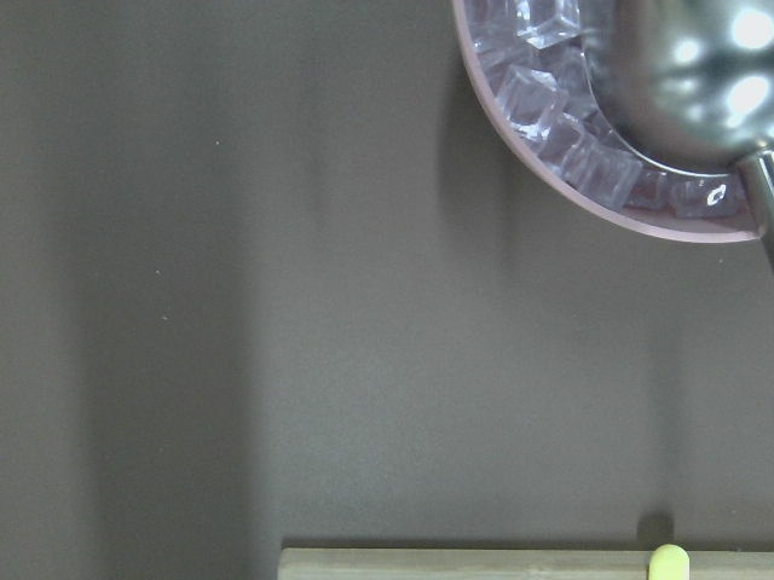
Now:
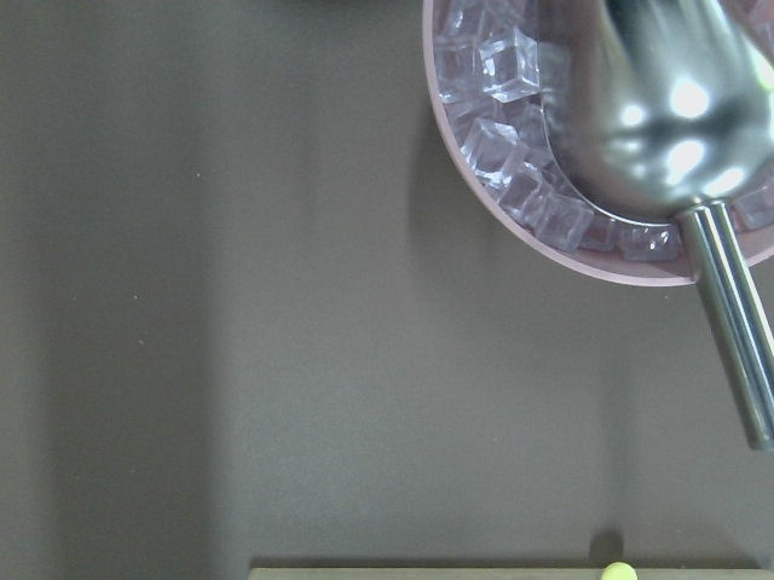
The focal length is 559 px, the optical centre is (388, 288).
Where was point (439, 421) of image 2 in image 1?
[475, 396]
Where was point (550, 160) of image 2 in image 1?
[593, 109]
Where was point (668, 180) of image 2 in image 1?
[728, 122]
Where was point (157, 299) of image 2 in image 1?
[180, 273]
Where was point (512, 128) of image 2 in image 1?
[550, 75]
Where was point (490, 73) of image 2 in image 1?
[524, 16]
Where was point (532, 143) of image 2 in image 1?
[573, 90]
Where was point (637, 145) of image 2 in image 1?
[693, 84]
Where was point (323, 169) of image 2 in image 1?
[346, 133]
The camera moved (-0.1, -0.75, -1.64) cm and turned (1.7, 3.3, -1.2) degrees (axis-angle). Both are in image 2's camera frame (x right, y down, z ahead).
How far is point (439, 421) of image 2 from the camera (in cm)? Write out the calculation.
In image 1: (475, 396)
Lens distortion: small
With the camera's turn undone = (475, 396) rotated by (-1.7, -3.3, 1.2) degrees = (440, 414)
Shift in y = 414 - 421 = -7 px, too small to triangulate
Estimated depth: about 33.0 cm
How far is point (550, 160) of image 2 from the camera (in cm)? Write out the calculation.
In image 1: (593, 109)
Lens distortion: small
With the camera's turn undone = (593, 109) rotated by (-1.7, -3.3, 1.2) degrees = (559, 134)
Shift in y = 134 - 160 = -26 px
Pixels from centre = 134 - 288 = -154 px
Depth = (focal length * move down - pixels from centre * move ahead) / shift = (559 * (-0.75) - (-154) * (-1.64)) / (-26) = (-419.25 - 252.56) / (-26) = -671.81 / (-26) = 25.8 cm
